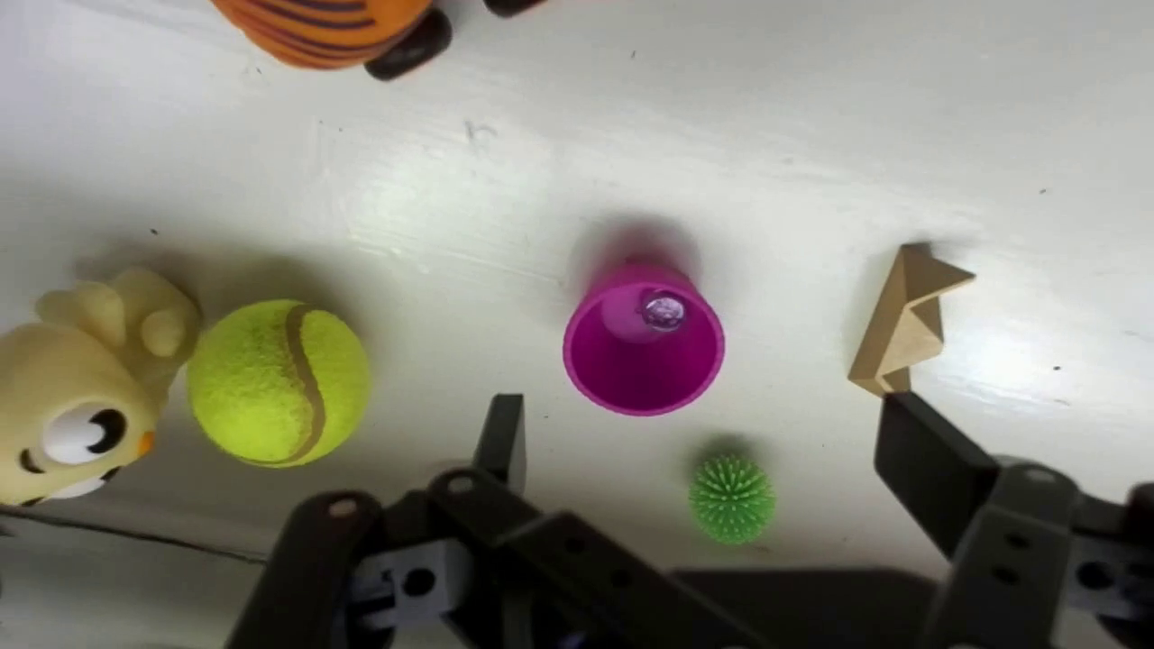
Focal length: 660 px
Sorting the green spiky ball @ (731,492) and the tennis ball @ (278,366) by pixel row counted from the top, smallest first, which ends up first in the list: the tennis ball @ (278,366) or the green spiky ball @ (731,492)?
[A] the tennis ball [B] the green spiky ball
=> A
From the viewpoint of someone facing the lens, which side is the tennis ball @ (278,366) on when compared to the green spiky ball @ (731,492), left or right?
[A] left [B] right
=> B
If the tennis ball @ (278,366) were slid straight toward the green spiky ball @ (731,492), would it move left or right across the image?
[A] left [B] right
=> B
